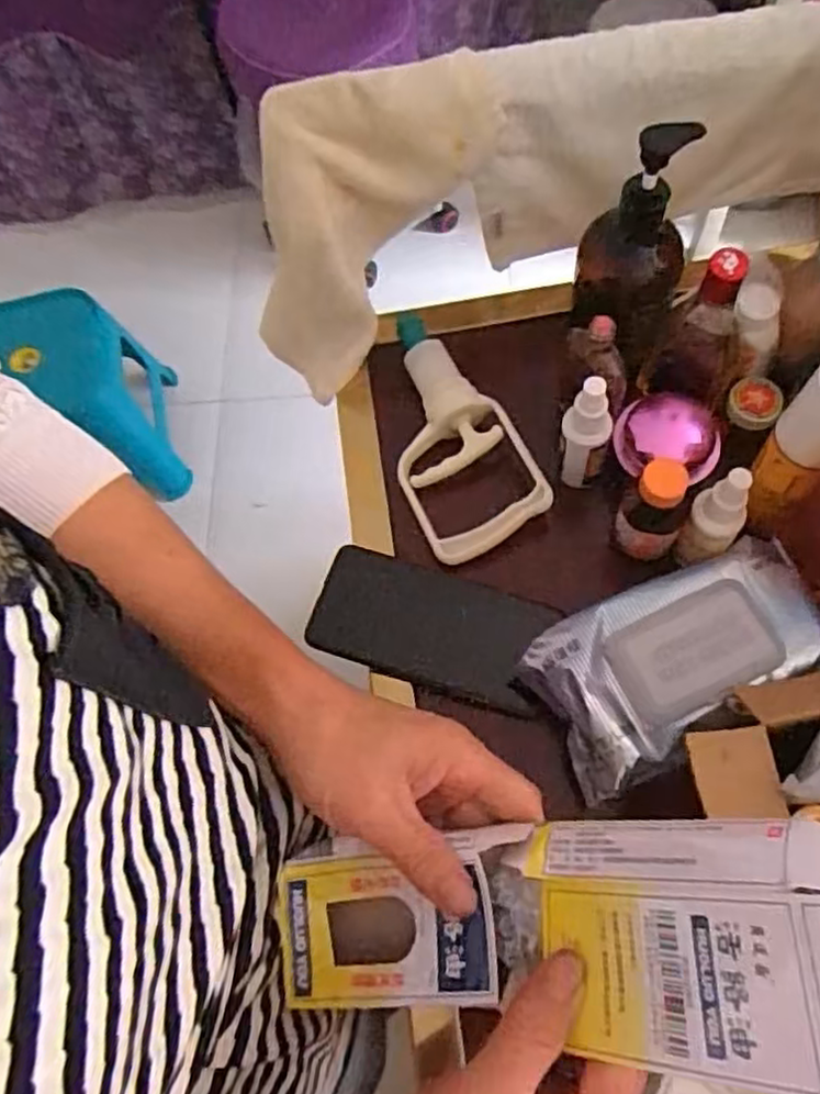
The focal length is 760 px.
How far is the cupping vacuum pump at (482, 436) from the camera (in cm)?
57.6
